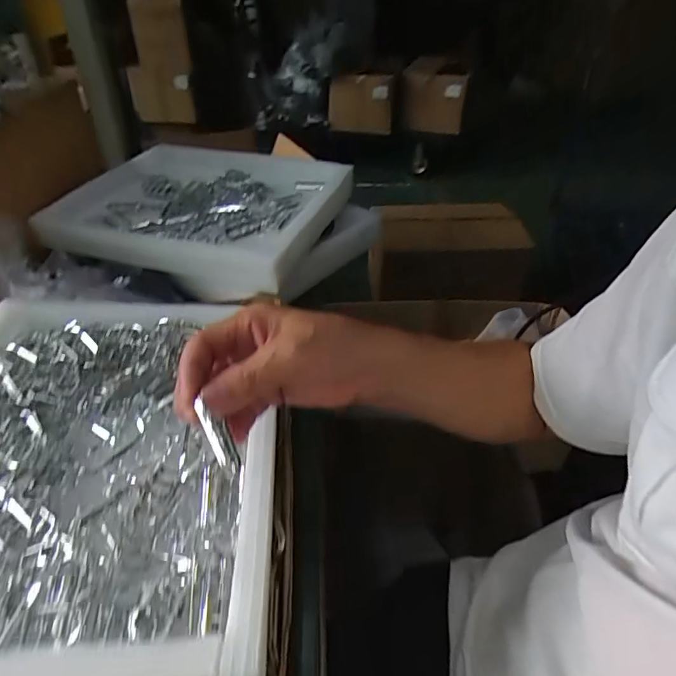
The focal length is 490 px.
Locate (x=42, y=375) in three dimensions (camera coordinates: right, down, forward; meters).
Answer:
(-0.253, 0.032, 0.417)

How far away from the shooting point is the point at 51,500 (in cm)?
33.6

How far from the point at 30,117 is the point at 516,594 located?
0.820 metres

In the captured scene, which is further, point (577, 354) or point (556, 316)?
point (556, 316)

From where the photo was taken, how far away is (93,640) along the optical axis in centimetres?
25.9

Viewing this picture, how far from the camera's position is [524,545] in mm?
477

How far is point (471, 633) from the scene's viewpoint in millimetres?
391

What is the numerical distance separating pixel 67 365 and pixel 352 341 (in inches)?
10.55

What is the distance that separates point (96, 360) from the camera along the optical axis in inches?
17.08

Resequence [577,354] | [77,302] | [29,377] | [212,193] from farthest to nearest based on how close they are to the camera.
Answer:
1. [212,193]
2. [77,302]
3. [29,377]
4. [577,354]

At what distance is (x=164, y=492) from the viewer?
0.348 metres

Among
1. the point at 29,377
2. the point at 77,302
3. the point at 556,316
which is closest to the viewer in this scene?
the point at 29,377

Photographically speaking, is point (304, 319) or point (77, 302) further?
point (77, 302)

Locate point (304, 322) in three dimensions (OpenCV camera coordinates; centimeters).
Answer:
(-2.2, -1.0, 31.4)

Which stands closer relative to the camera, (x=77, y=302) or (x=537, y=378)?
(x=537, y=378)

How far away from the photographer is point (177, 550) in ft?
1.036

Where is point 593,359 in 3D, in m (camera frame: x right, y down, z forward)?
(0.184, 0.015, 0.351)

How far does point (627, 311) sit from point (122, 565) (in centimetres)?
35.8

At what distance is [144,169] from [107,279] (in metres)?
0.225

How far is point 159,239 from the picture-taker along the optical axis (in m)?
0.581

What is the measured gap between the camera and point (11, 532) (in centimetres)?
31.5

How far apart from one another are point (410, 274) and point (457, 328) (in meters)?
0.512

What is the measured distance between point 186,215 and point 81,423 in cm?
32.8
